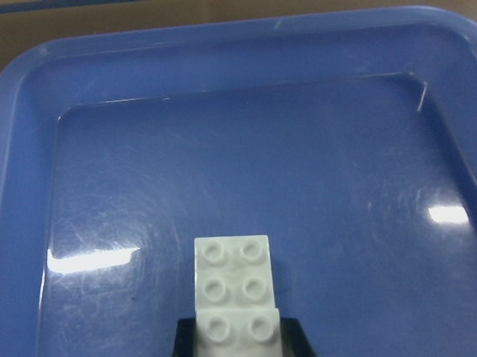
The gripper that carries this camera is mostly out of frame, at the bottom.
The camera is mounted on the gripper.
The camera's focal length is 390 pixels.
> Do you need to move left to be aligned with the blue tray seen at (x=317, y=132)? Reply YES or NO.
NO
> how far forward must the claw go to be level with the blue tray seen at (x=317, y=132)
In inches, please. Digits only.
2.5
